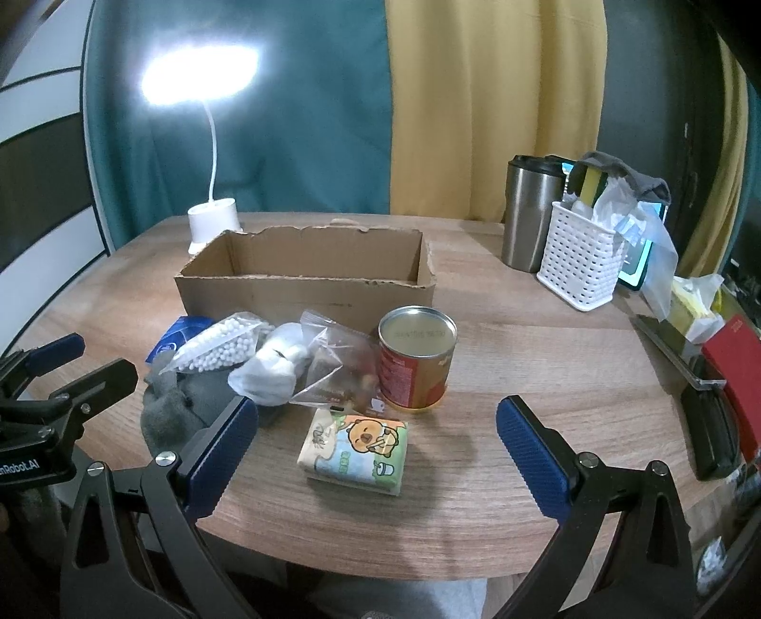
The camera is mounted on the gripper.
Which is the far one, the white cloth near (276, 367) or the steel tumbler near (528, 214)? The steel tumbler is more distant.
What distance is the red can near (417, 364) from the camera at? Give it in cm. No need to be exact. 19 cm, roughly.
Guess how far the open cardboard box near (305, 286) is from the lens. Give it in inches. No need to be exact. Estimated at 9 in.
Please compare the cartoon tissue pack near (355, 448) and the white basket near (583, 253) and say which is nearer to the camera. The cartoon tissue pack is nearer.
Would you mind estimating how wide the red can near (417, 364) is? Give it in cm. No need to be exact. About 5 cm, judging by the image.
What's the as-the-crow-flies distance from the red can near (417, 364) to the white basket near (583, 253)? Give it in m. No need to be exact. 0.27 m or so.
